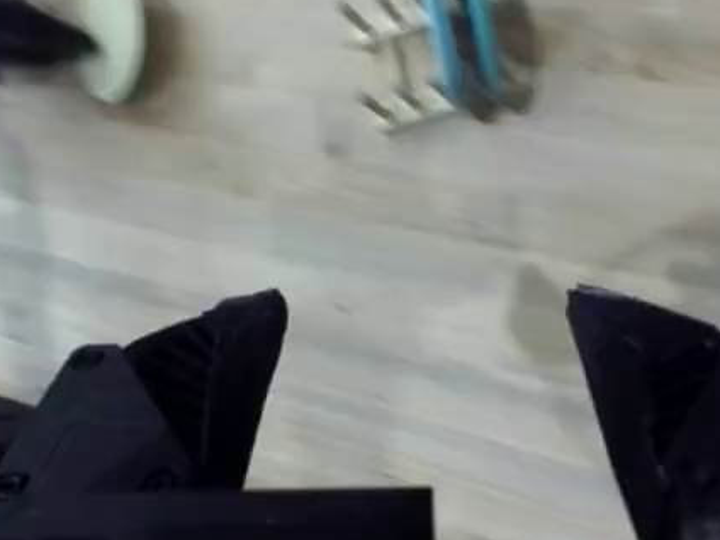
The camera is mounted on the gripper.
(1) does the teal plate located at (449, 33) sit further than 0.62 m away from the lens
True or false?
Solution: false
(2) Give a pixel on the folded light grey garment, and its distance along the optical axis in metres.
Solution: not in frame
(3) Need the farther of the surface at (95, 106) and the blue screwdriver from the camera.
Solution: not in this picture
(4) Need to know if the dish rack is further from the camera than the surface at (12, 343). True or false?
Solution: false
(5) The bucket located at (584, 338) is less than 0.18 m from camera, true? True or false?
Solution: bucket not found
